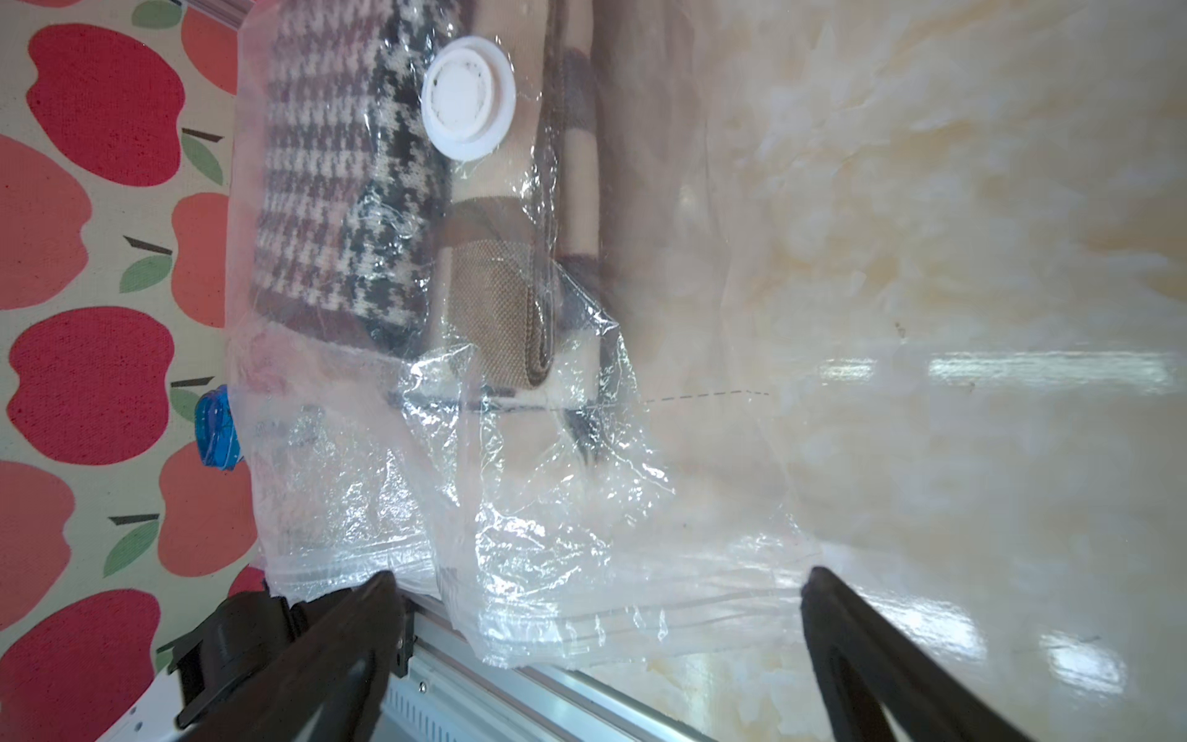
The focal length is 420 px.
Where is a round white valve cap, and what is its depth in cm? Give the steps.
Position in the image: (467, 94)
Edges: (421, 98), (514, 98)
Size in pixels = 514 − 421 = 93 px
Physical size ≈ 4.7 cm
Depth = focal length × physical size ÷ size in pixels = 420 × 4.7 ÷ 93 = 21.2 cm
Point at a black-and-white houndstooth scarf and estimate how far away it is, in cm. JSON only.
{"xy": [356, 179], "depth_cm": 22.5}
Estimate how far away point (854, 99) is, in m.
0.220
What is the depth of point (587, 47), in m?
0.249
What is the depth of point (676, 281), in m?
0.273
